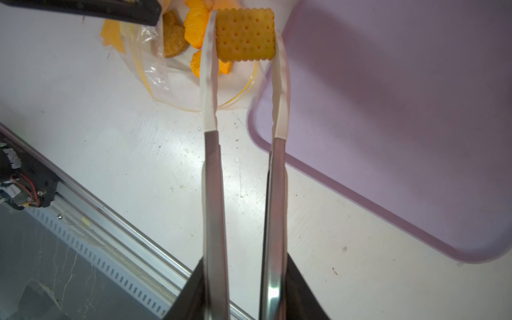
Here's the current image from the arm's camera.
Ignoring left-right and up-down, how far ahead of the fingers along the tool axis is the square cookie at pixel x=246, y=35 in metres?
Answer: ~0.095 meters
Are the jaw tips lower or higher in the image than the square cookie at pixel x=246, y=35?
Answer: Lower
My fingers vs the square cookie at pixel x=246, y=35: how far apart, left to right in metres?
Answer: Left: 0.003 meters
